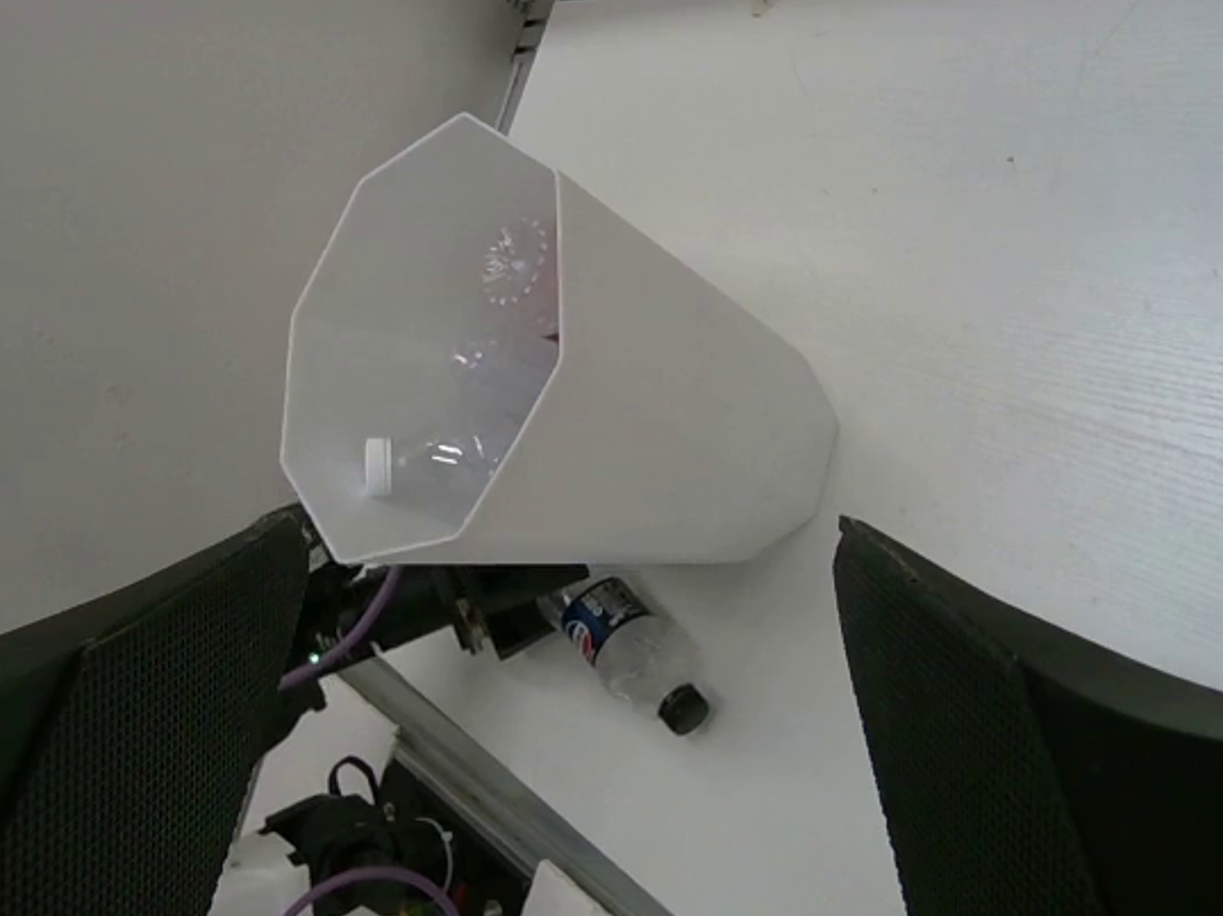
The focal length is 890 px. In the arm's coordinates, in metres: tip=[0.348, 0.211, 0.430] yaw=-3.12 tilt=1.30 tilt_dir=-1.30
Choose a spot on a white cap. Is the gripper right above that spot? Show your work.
White cap: pixel (380, 446)
Spot straight below the gripper: (1134, 663)
Error right in the image ≈ -0.299 m
Error up in the image ≈ 0.114 m
Image right, in the arm's axes = (cos(yaw), sin(yaw)) = (cos(-3.12), sin(-3.12)) = (-1.000, -0.022)
Image up, in the arm's axes = (-sin(yaw), cos(yaw)) = (0.022, -1.000)
Move = error right × image right + error up × image up = -0.299 × (-1.000, -0.022) + 0.114 × (0.022, -1.000) = (0.302, -0.107) m
New position = tip + move = (0.348, 0.211) + (0.302, -0.107) = (0.650, 0.104) m
Distance to move = √(0.302² + (-0.107)²) = 0.320 m
Lined up (within 0.02 m)? 0.320 ≥ 0.02, so no
